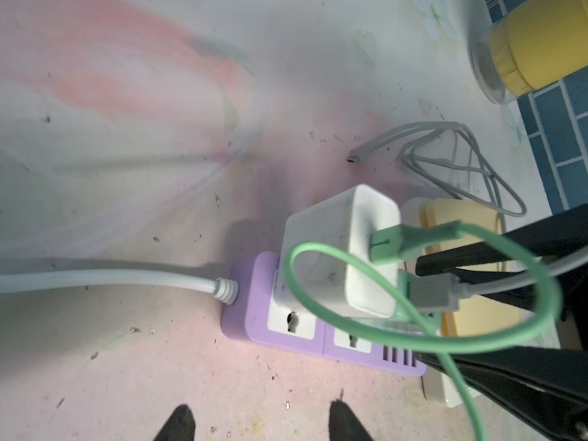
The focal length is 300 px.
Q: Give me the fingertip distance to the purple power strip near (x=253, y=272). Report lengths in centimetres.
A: 8.0 centimetres.
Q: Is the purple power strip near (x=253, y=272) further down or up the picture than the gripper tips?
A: Up.
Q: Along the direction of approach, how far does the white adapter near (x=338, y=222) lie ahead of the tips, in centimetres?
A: 6.2 centimetres.
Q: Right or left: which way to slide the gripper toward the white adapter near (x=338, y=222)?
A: Right.
